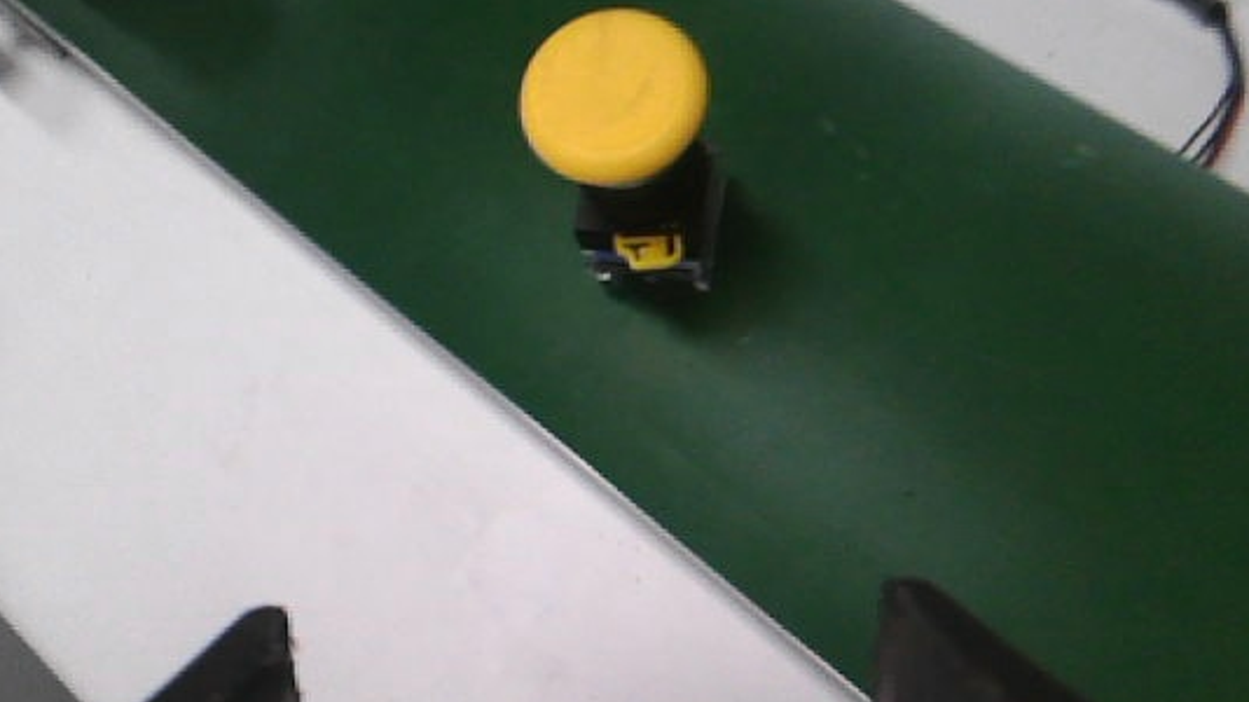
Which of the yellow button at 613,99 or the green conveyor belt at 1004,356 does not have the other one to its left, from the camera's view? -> the yellow button
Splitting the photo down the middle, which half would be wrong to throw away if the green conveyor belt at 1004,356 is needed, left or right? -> right
